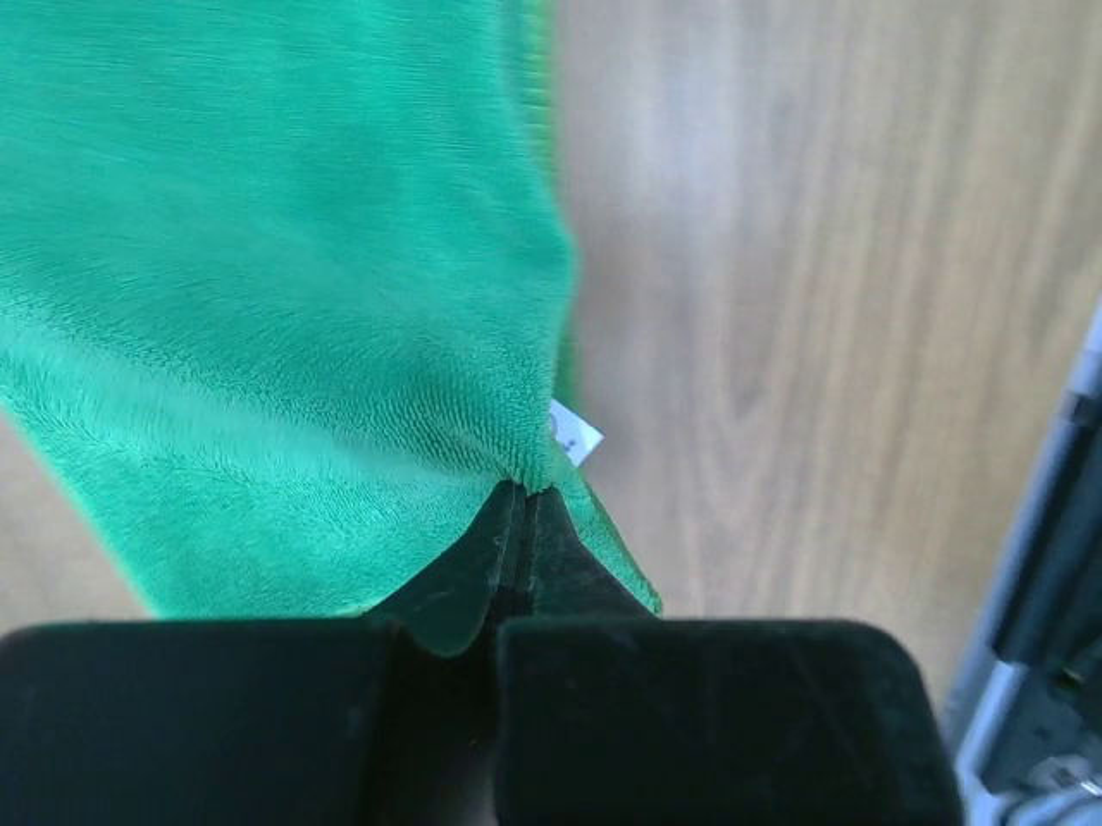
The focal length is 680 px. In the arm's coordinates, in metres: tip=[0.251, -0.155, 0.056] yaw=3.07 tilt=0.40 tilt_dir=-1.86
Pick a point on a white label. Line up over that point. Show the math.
White label: at (572, 431)
Spot straight below the gripper: (524, 441)
Gap right in the image ≈ 0.015 m
Gap up in the image ≈ -0.008 m
Image right, in the arm's axes = (cos(yaw), sin(yaw)) = (cos(3.07), sin(3.07)) = (-0.997, 0.072)
Image up, in the arm's axes = (-sin(yaw), cos(yaw)) = (-0.072, -0.997)
Move = gap right × image right + gap up × image up = 0.015 × (-0.997, 0.072) + (-0.008) × (-0.072, -0.997) = (-0.014, 0.009) m
New position = tip + move = (0.251, -0.155) + (-0.014, 0.009) = (0.237, -0.146) m
Distance to move = √((-0.014)² + 0.009²) = 0.017 m
Already lined up (within 0.02 m)? 0.017 < 0.02, so yes
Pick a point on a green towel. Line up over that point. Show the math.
Green towel: at (288, 265)
Spot straight below the gripper: (524, 441)
Gap right in the image ≈ -0.053 m
Gap up in the image ≈ 0.043 m
Image right, in the arm's axes = (cos(yaw), sin(yaw)) = (cos(3.07), sin(3.07)) = (-0.997, 0.072)
Image up, in the arm's axes = (-sin(yaw), cos(yaw)) = (-0.072, -0.997)
Move = gap right × image right + gap up × image up = -0.053 × (-0.997, 0.072) + 0.043 × (-0.072, -0.997) = (0.050, -0.047) m
New position = tip + move = (0.251, -0.155) + (0.050, -0.047) = (0.301, -0.202) m
Distance to move = √(0.050² + (-0.047)²) = 0.069 m
Already lined up (within 0.02 m)? 0.069 ≥ 0.02, so no
